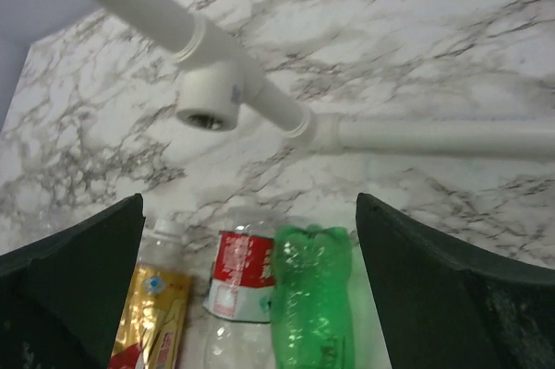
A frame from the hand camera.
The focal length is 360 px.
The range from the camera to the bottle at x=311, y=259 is 245 mm.
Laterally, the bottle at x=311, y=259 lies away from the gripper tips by 39 mm right.
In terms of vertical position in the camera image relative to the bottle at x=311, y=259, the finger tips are further up.
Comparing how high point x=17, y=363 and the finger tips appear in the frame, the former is lower.
